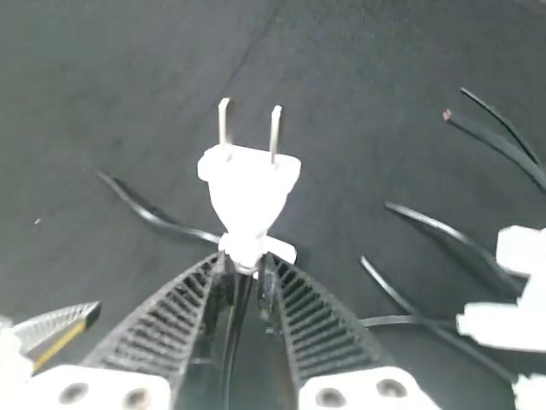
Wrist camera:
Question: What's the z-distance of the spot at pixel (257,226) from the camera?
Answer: 11.5 centimeters

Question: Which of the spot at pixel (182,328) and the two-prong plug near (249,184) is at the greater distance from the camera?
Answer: the two-prong plug near (249,184)

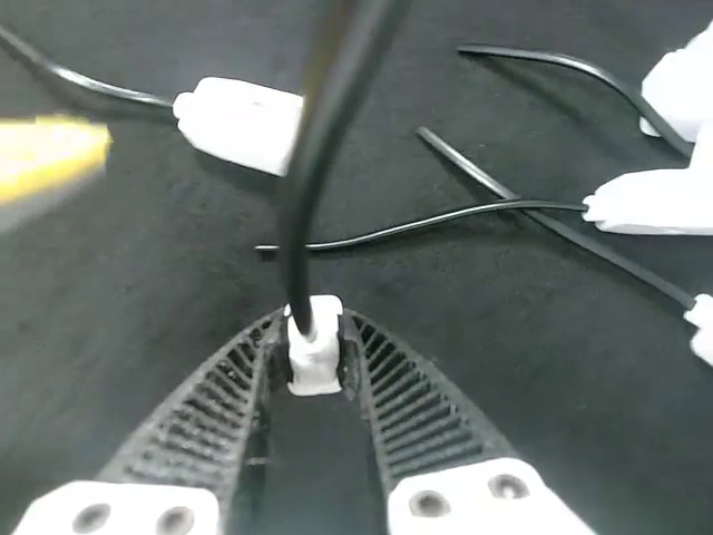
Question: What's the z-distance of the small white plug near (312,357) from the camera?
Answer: 12.0 centimeters

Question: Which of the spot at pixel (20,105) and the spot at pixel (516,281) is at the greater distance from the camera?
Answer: the spot at pixel (20,105)

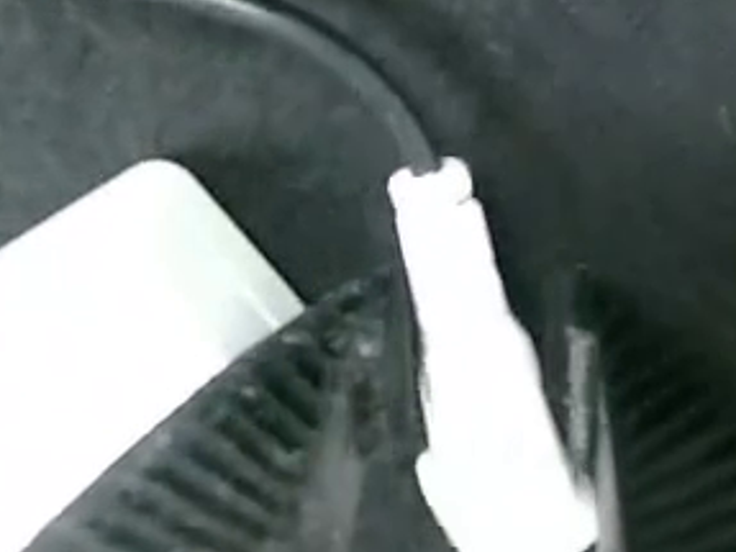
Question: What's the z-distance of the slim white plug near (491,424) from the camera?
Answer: 12.1 centimeters

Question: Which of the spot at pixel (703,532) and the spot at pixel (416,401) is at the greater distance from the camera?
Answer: the spot at pixel (416,401)

